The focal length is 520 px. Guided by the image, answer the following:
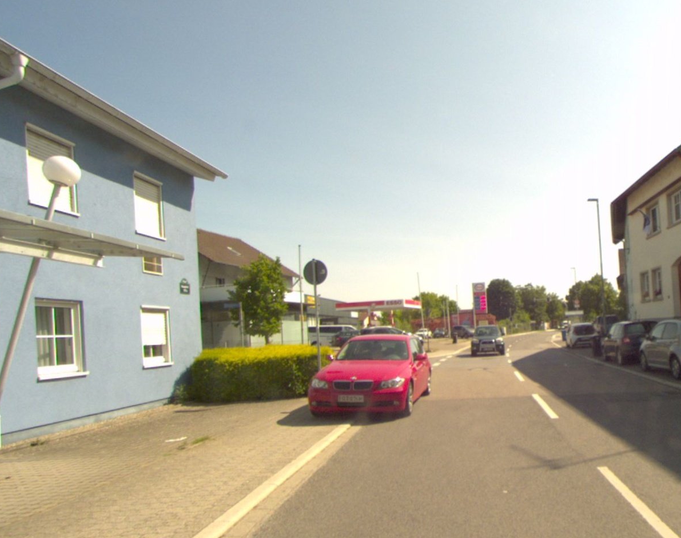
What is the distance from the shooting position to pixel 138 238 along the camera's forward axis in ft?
41.3

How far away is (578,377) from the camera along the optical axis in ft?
46.9

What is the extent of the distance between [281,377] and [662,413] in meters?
8.36

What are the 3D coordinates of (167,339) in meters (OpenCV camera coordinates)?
(-3.53, 1.63, 13.10)

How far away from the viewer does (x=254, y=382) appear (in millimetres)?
12856

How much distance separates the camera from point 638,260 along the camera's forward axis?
70.7 ft

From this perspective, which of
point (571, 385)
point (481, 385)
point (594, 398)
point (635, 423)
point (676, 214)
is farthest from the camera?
point (676, 214)

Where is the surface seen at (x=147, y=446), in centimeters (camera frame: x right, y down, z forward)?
(-275, 276, 895)

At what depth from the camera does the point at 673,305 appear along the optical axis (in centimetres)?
1770

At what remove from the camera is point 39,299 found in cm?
1003

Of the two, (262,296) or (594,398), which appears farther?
(262,296)

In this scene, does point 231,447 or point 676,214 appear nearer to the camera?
point 231,447

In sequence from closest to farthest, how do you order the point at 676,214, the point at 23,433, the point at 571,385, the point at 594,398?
the point at 23,433 → the point at 594,398 → the point at 571,385 → the point at 676,214

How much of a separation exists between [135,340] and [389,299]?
47505mm

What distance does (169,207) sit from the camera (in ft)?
45.3

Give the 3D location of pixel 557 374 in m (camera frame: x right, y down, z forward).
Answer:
(7.01, 3.38, 15.55)

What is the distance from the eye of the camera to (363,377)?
9.17m

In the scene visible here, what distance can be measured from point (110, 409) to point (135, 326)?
1.72m

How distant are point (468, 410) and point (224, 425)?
4.48 meters

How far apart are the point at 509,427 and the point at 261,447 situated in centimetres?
378

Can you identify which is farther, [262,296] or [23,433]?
[262,296]

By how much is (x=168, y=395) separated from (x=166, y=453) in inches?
185

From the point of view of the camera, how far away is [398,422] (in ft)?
29.5
